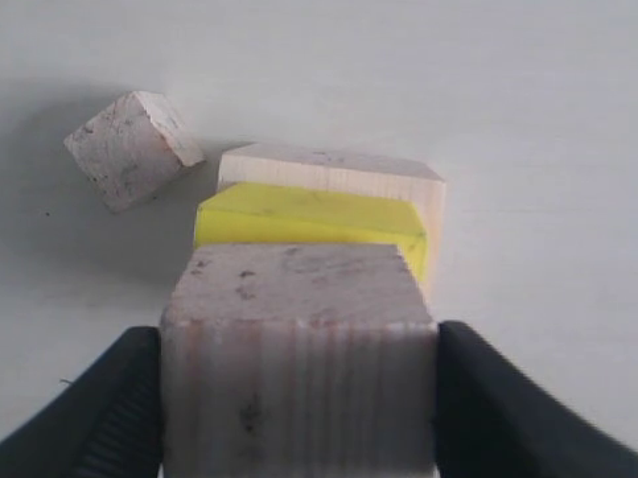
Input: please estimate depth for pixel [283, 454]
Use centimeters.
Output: Roughly 7.8 cm.
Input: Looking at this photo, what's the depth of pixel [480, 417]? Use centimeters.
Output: About 9.1 cm.
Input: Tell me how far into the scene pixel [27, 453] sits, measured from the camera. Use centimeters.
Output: Approximately 7.6 cm.
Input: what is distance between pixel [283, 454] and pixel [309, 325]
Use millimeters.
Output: I'd say 29 mm.
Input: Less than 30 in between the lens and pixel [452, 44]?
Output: yep
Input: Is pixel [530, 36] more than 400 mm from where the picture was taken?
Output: nope
